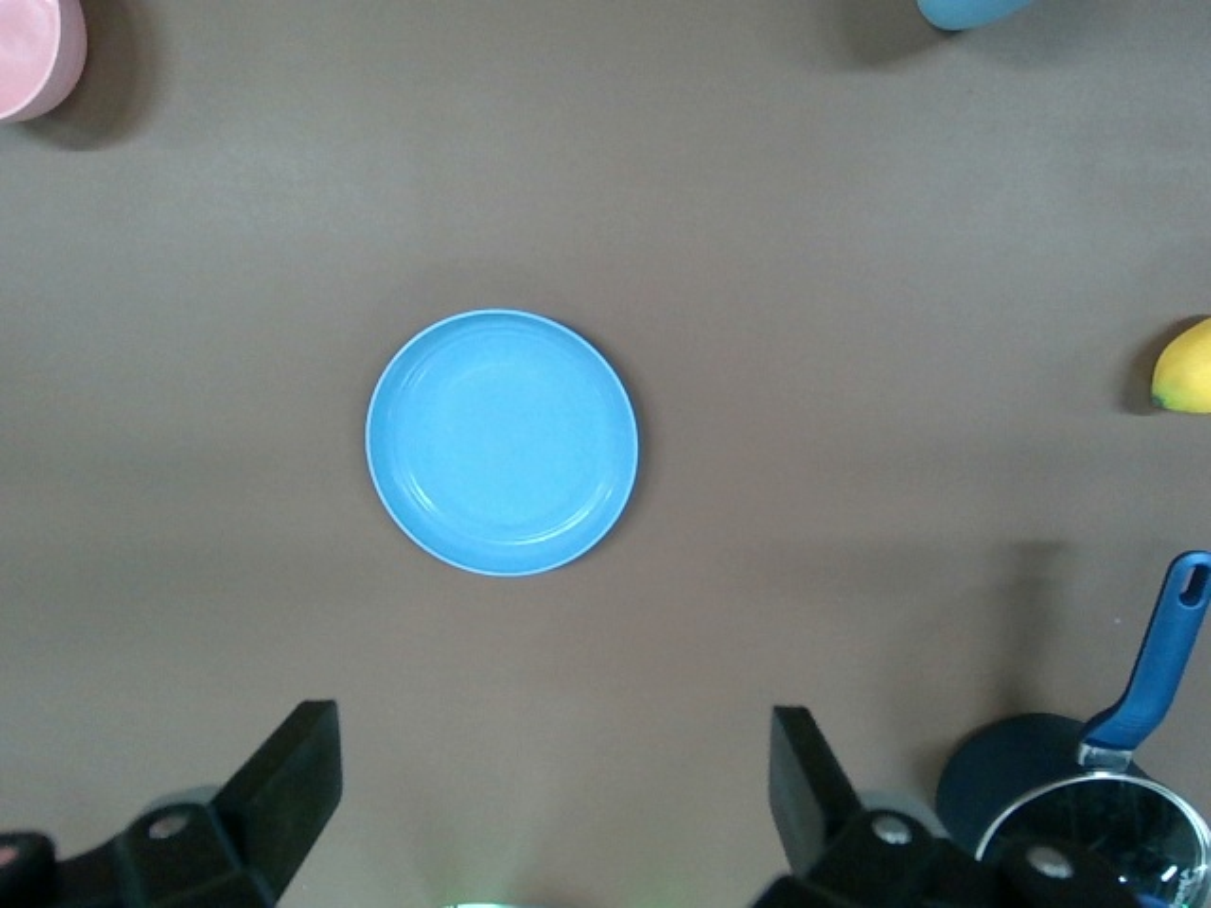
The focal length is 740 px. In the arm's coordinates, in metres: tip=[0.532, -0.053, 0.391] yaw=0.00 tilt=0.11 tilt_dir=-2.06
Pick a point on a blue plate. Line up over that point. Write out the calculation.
Blue plate: pixel (502, 441)
Where the gripper would land: (616, 429)
Error right in the picture ≈ -0.086 m
Error up in the picture ≈ -0.010 m
Picture right, in the arm's axes = (cos(yaw), sin(yaw)) = (cos(0.00), sin(0.00)) = (1.000, 0.000)
Picture up, in the arm's axes = (-sin(yaw), cos(yaw)) = (0.000, 1.000)
Move = error right × picture right + error up × picture up = -0.086 × (1.000, 0.000) + (-0.010) × (0.000, 1.000) = (-0.086, -0.010) m
New position = tip + move = (0.532, -0.053) + (-0.086, -0.010) = (0.446, -0.063) m
Distance to move = √((-0.086)² + (-0.010)²) = 0.087 m
Lined up before the move (within 0.02 m)? 0.087 ≥ 0.02, so no
